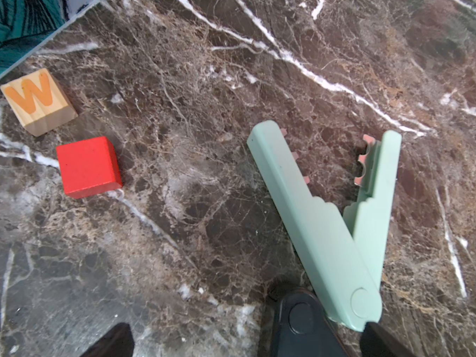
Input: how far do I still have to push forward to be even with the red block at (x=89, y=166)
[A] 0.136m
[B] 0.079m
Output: [B] 0.079m
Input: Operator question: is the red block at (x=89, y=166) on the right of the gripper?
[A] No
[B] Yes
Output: [A] No
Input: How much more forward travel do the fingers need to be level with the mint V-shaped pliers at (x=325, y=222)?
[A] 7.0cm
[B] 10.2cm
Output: [A] 7.0cm
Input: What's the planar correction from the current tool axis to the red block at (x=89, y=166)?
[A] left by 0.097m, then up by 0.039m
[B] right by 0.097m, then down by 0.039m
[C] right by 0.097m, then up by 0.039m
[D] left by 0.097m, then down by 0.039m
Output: [A] left by 0.097m, then up by 0.039m
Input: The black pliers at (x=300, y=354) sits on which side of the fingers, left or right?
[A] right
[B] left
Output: [A] right
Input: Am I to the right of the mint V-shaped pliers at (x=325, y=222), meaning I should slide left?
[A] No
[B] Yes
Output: [A] No
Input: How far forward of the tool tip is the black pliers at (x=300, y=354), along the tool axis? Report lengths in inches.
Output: 0.8in.
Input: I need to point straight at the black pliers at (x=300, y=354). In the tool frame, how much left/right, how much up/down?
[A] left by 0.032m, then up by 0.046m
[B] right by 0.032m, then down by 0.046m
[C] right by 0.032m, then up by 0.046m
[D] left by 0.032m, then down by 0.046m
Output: [B] right by 0.032m, then down by 0.046m
